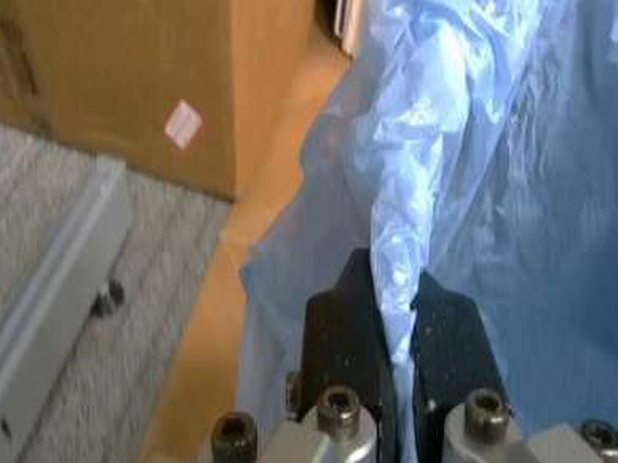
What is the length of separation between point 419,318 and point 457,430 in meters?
0.026

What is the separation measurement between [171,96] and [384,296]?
526 mm

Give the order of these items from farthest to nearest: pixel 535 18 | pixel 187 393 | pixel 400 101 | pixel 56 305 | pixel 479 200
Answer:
1. pixel 187 393
2. pixel 56 305
3. pixel 479 200
4. pixel 535 18
5. pixel 400 101

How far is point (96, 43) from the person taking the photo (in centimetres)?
58.0

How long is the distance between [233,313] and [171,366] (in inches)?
3.08

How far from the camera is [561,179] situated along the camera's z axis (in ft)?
0.621

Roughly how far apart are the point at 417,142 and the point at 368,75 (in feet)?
0.093

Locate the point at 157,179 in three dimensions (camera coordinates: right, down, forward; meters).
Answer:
(-0.189, -0.047, 0.668)

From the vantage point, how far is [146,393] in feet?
1.699

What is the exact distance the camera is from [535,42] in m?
0.164

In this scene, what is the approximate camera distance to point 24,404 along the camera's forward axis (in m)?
0.440

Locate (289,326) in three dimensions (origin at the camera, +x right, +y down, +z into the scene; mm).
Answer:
(-6, 23, 168)

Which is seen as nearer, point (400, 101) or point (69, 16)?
point (400, 101)

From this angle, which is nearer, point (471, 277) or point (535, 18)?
point (535, 18)

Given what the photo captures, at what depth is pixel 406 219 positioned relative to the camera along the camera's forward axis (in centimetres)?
11.5

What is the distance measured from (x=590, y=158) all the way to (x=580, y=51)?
33mm

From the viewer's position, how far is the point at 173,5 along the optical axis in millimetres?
532

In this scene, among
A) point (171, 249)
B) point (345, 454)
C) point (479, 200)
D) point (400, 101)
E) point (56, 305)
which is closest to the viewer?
point (345, 454)

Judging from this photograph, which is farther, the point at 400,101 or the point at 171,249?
the point at 171,249

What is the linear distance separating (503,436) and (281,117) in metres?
0.697

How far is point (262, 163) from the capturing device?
2.321ft

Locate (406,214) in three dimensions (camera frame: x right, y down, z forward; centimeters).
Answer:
(2.2, -0.3, 11.5)

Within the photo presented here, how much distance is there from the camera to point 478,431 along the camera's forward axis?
85 millimetres
